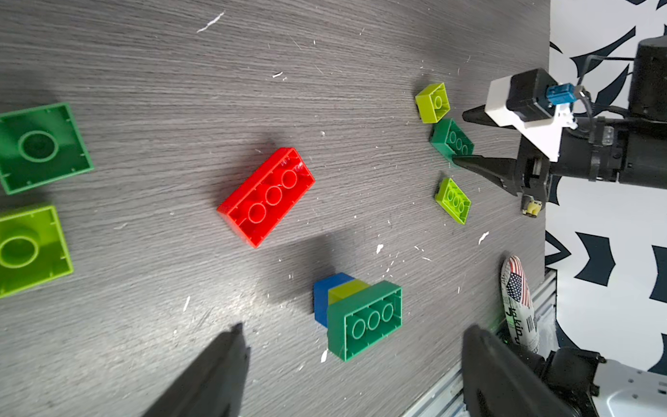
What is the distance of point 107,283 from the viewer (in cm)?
19.4

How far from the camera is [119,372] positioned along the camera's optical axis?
0.678 feet

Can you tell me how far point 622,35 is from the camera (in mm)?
574

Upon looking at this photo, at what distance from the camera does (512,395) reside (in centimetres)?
7.0

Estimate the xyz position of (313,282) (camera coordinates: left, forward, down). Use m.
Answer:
(0.016, 0.291, 0.058)

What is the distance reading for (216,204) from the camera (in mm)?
226

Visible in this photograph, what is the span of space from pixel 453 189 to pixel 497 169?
0.071m

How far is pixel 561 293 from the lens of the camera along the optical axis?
2.399ft

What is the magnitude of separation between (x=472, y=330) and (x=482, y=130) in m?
0.427

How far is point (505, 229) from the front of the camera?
53.9cm

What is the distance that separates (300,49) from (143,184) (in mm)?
146

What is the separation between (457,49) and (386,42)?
0.457ft

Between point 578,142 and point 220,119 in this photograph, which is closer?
point 220,119

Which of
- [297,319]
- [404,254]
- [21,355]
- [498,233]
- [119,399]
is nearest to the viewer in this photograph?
[21,355]

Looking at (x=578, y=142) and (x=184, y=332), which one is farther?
(x=578, y=142)

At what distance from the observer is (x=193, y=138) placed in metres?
0.210

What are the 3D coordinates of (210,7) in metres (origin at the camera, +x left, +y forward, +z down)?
(0.080, 0.202, -0.123)

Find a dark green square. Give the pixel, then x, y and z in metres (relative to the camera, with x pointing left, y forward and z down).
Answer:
[34,146], at (0.135, 0.151, -0.027)
